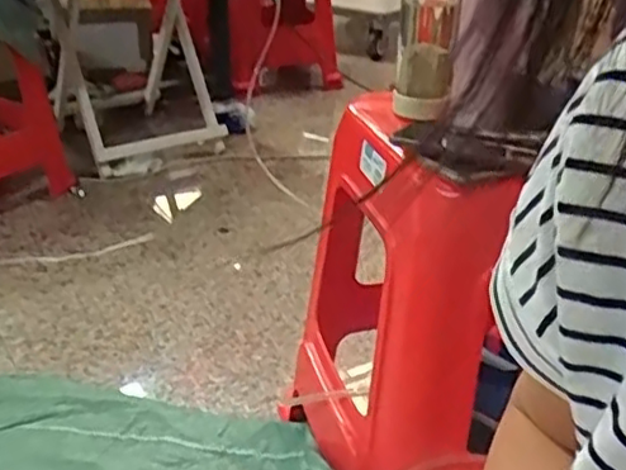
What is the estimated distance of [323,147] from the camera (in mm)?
1876

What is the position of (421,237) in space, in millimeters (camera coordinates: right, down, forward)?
(103, 2, 726)

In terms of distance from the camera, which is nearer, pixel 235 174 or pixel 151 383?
pixel 151 383

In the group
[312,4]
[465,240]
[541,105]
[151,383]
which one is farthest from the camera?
[312,4]

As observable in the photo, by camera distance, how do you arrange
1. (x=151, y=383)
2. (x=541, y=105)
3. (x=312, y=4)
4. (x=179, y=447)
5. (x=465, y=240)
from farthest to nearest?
(x=312, y=4), (x=151, y=383), (x=179, y=447), (x=541, y=105), (x=465, y=240)

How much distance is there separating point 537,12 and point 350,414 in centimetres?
47.6

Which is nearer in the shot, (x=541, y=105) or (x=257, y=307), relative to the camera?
(x=541, y=105)

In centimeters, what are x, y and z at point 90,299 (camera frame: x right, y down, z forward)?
(-38.7, 11.2, 135.7)

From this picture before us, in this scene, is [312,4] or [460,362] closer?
[460,362]

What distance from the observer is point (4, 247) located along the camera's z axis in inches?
56.32

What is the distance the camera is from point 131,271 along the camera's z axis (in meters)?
1.41

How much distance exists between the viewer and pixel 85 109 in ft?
5.58

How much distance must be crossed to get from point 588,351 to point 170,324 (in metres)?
1.07

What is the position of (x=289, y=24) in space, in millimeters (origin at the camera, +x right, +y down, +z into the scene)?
(-59, -528, 1915)

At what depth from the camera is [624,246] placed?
0.26m

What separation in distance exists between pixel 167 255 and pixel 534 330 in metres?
1.20

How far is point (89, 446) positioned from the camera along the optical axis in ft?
3.49

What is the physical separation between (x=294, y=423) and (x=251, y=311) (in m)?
0.30

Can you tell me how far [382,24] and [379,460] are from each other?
186.8 centimetres

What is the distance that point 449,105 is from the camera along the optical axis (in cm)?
77.7

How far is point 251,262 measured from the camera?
4.728 feet

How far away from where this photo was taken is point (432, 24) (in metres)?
0.75

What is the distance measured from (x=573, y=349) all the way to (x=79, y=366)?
1029mm
